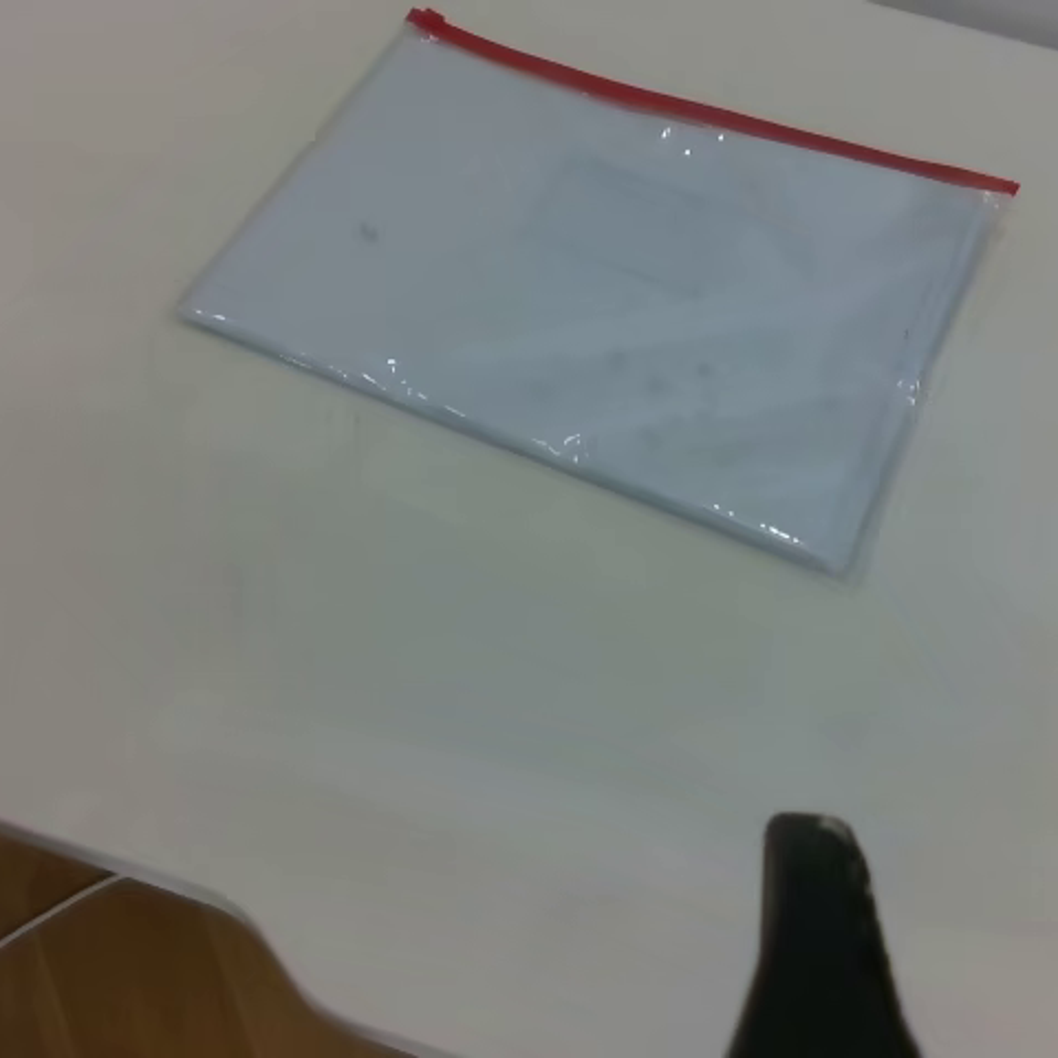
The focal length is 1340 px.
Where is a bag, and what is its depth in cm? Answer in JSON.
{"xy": [598, 309], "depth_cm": 60.9}
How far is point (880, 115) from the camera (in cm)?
69.0
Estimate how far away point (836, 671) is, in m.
0.52
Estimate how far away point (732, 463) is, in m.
0.57
